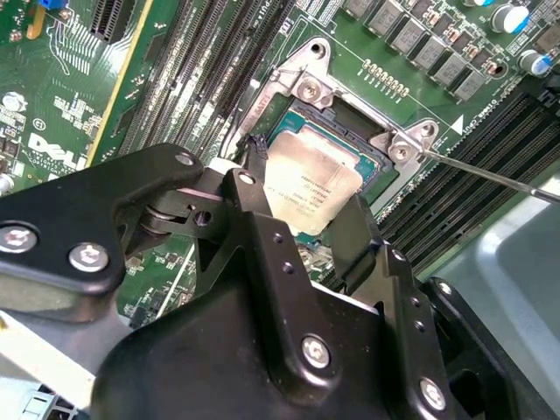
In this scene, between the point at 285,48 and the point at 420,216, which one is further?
the point at 420,216

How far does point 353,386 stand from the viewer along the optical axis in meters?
0.069

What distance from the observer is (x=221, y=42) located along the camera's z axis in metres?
0.126

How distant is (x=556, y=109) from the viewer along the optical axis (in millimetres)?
126

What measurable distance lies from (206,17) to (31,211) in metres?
0.090

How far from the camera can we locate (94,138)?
5.90 inches

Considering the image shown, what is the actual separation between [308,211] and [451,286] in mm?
66

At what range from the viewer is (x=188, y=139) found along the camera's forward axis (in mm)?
146

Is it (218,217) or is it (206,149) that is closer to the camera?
(218,217)

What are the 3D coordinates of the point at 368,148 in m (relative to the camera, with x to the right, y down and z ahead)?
(0.038, -0.025, 0.146)

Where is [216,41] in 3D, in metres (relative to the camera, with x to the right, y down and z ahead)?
(-0.023, -0.060, 0.125)

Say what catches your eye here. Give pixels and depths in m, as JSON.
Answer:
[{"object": "green motherboard", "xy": [80, 97], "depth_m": 0.140}, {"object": "thin retention lever", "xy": [490, 175], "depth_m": 0.113}, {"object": "cpu", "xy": [311, 184], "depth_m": 0.153}, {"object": "open socket", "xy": [350, 108], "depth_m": 0.139}]

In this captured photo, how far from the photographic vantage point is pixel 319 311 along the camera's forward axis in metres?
0.073

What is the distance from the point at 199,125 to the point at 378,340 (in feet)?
0.345

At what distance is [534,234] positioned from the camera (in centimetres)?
15.5

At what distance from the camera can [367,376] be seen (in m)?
0.073

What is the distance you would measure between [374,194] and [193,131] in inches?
3.39

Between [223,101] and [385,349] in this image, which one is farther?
[223,101]
